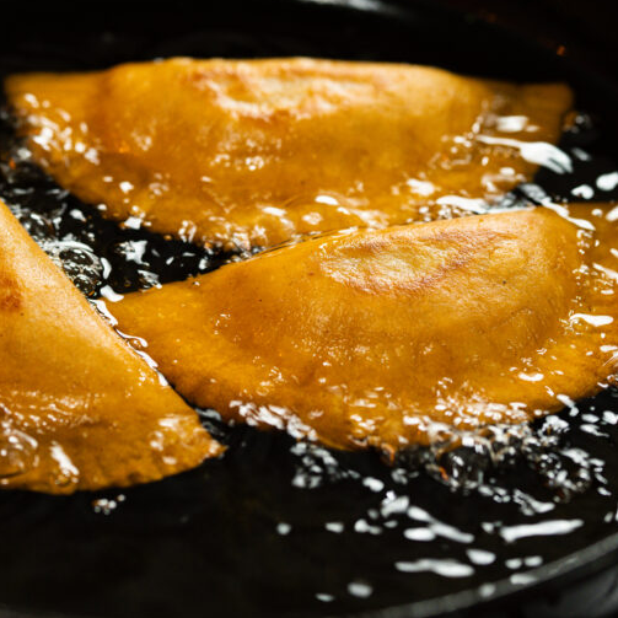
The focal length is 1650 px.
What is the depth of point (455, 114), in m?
0.434
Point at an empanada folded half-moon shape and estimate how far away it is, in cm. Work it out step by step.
Position in the image: (281, 141)
Edge pixels: (31, 141), (557, 136)
Size in pixels = √((557 - 31)² + (141 - 136)²) = 526 px
Real size ≈ 13.5 cm
Distance from the camera = focal length · real size / size in pixels = 1650 · 13.5 / 526 = 42.3 cm
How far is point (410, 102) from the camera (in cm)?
43.3
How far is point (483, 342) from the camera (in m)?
0.374
